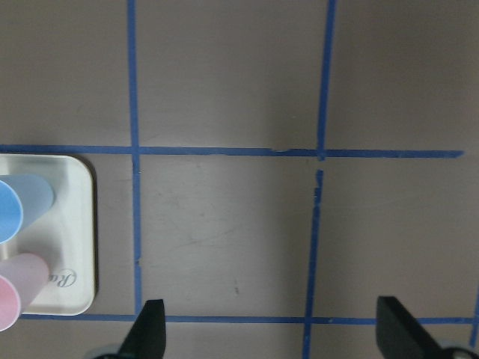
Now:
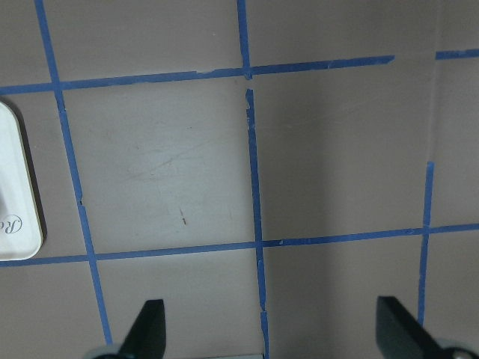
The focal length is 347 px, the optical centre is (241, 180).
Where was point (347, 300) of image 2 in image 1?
out of view
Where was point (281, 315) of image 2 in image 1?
out of view
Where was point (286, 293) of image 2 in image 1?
out of view
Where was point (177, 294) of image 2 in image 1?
out of view
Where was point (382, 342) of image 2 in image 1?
on the gripper
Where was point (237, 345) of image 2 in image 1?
out of view
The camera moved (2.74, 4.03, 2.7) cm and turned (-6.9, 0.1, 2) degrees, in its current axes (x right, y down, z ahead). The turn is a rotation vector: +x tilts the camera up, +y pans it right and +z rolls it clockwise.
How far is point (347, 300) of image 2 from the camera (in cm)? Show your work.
Match in image 1: out of view, so can't triangulate
Depth by eye ≈ 53.0 cm
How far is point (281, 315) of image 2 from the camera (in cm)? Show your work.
Match in image 1: out of view, so can't triangulate
Depth by eye ≈ 53.4 cm
